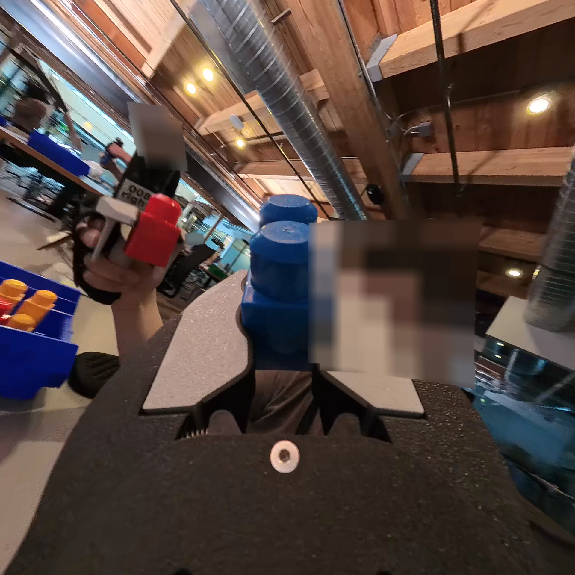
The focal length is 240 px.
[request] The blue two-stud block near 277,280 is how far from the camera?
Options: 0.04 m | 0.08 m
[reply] 0.08 m
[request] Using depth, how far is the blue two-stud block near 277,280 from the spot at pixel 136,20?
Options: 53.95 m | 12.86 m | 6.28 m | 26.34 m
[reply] 6.28 m
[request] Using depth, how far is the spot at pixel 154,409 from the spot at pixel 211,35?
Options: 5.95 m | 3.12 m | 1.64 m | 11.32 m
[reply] 3.12 m
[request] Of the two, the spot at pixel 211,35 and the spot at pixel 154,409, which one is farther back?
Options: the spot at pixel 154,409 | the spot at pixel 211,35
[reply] the spot at pixel 211,35
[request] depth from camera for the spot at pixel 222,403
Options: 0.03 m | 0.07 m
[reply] 0.07 m
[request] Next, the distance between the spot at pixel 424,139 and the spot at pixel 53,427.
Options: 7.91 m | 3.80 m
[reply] 3.80 m
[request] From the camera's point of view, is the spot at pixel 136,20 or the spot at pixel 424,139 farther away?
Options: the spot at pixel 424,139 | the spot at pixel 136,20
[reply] the spot at pixel 136,20
